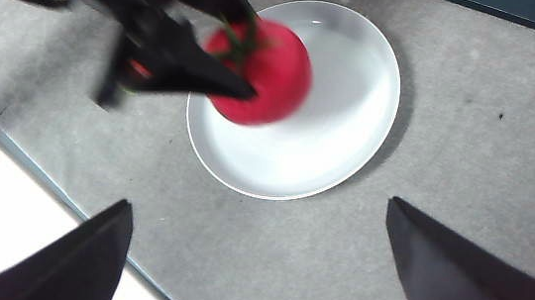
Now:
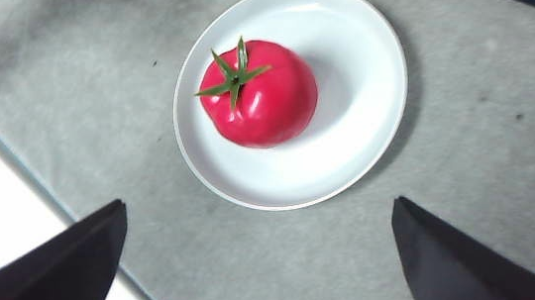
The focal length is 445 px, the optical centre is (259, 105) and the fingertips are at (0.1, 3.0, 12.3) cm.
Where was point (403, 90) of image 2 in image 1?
[397, 93]
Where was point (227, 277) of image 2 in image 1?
[234, 266]
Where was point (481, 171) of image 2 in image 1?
[467, 164]
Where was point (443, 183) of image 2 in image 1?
[434, 175]
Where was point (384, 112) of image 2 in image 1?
[380, 112]
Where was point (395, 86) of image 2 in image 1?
[390, 90]
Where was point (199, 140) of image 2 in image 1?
[209, 138]
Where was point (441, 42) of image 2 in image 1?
[430, 52]
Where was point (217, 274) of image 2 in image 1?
[225, 263]
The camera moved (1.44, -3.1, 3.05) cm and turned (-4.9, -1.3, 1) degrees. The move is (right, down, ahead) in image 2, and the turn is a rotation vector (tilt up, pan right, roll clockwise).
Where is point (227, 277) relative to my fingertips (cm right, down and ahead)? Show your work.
Match in image 1: (234, 266)
Lens distortion: small
Without the rotation = (234, 266) rotated by (4.9, 1.3, -1) degrees = (247, 224)
Shift in y = 224 - 277 = -53 px
Pixels from centre = 224 - 105 = 119 px
Depth = (focal length * move down - pixels from centre * move ahead) / shift = (445 * (-3.1) - 119 * 3.05) / (-53) = (-1379.5 - 362.95) / (-53) = -1742.45 / (-53) = 32.9 cm
Right of the camera = (x - centre x) * depth / focal length = (227 - 259) * 32.9 / 445 = -2.4 cm
Down from the camera = (y - centre y) * depth / focal length = (277 - 105) * 32.9 / 445 = 12.7 cm
From the fingertips = (right, down, depth) - fingertips = (-2.4, 12.7, 32.9) - (0.1, 3.0, 12.3) = (-2.5, 9.7, 20.6) cm
Between the fingers? no
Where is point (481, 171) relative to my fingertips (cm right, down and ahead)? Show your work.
Match in image 1: (467, 164)
Lens distortion: small
Without the rotation = (467, 164) rotated by (4.9, 1.3, -1) degrees = (479, 122)
Shift in y = 122 - 171 = -49 px
Pixels from centre = 122 - 105 = 17 px
Depth = (focal length * move down - pixels from centre * move ahead) / shift = (445 * (-3.1) - 17 * 3.05) / (-49) = (-1379.5 - 51.85) / (-49) = -1431.35 / (-49) = 29.2 cm
Right of the camera: about 14.4 cm
Down from the camera: about 4.3 cm
From the fingertips = (right, down, depth) - fingertips = (14.4, 4.3, 29.2) - (0.1, 3.0, 12.3) = (14.3, 1.3, 16.9) cm
Between the fingers? no
